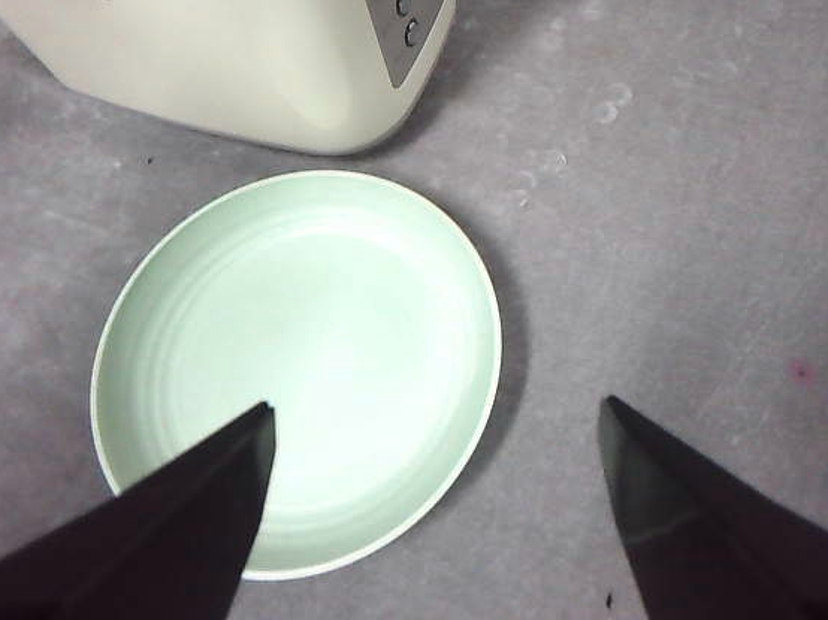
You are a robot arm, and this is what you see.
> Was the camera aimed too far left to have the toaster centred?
no
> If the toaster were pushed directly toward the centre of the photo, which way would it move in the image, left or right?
right
